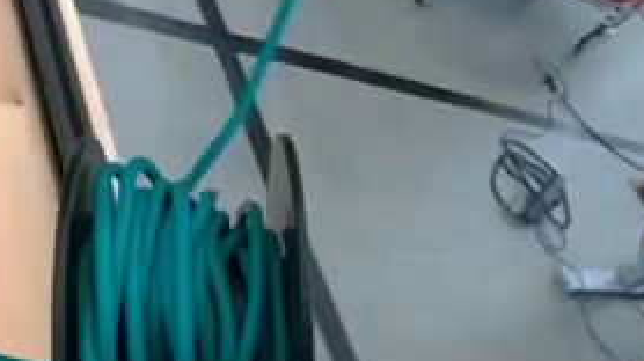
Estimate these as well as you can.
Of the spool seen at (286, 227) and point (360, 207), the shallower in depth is the spool seen at (286, 227).
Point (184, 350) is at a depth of 11 cm.
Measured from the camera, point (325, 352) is 153 cm away.
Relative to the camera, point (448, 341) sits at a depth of 181 cm.
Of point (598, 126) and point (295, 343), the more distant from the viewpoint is point (598, 126).
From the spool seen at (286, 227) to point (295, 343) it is 2 cm.
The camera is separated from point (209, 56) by 192 cm.
